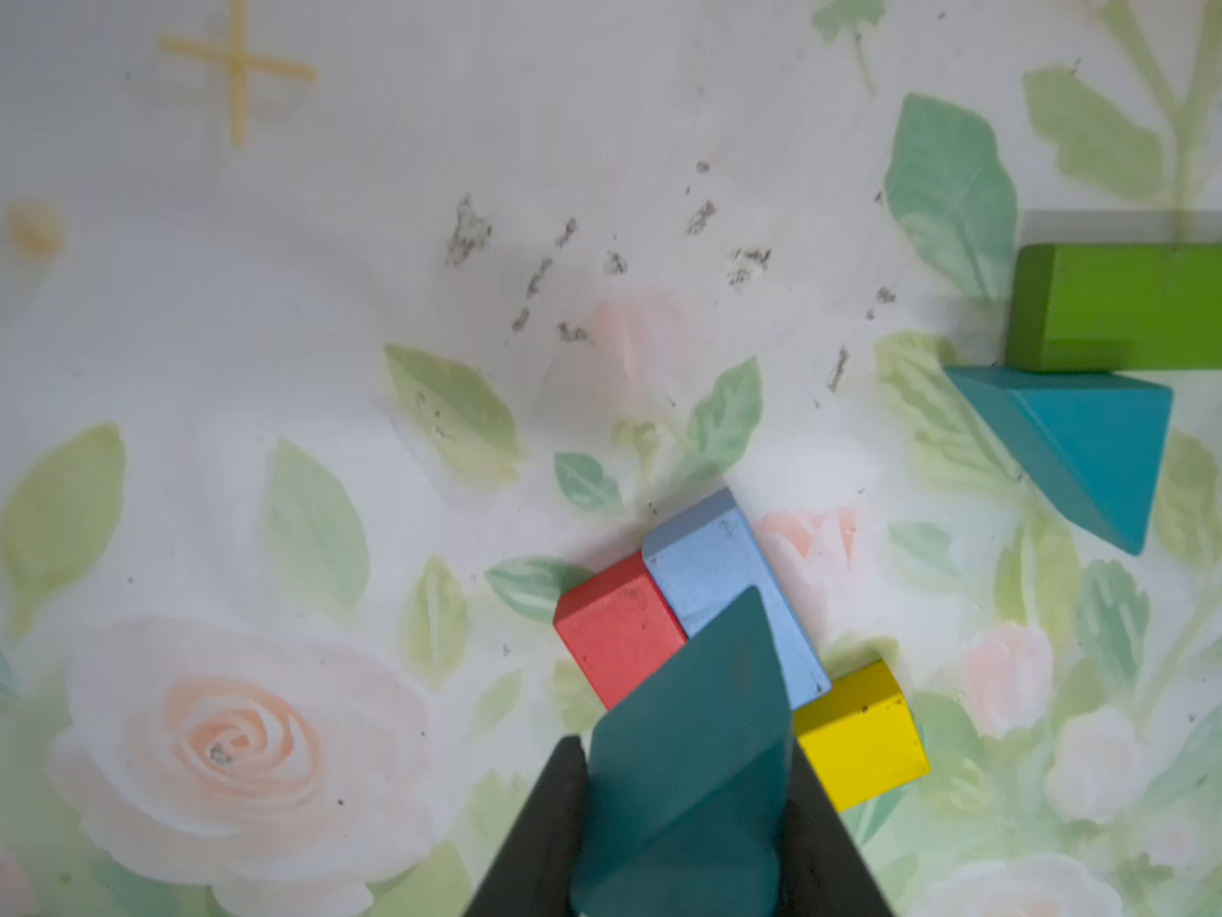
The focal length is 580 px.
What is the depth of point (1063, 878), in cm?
20.6
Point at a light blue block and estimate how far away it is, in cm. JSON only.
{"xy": [703, 554], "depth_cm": 15.4}
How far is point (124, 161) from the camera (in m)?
0.14
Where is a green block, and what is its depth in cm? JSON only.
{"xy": [1112, 309], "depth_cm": 14.4}
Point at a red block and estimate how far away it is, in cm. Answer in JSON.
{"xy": [616, 623], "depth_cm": 15.7}
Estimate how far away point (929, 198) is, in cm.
14.9
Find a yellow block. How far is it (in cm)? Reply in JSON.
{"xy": [858, 738], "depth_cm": 17.0}
